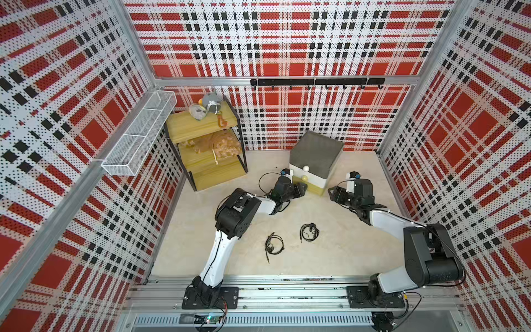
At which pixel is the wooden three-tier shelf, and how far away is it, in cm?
(208, 153), 96.8 cm
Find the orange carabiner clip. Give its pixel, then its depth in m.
(224, 124), 0.870 m
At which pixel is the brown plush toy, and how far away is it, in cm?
(224, 144), 89.9 cm
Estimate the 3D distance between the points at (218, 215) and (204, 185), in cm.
52.6
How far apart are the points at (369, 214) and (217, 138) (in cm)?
68.1
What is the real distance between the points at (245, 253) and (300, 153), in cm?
49.8
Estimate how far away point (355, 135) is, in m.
1.206
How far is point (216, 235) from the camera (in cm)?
61.4
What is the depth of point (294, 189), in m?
0.942
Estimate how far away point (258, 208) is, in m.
0.618
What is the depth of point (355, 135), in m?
1.205
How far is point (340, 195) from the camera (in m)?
0.837
